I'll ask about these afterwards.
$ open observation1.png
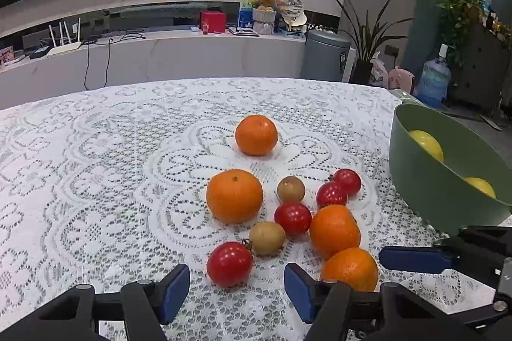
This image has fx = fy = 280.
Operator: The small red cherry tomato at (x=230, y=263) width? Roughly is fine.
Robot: 34 millimeters
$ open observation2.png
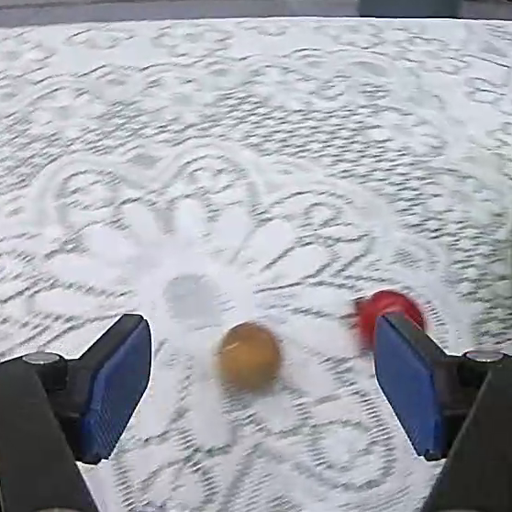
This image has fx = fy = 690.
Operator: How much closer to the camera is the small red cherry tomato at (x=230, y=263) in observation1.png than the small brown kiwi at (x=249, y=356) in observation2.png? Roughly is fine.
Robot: 80 millimeters
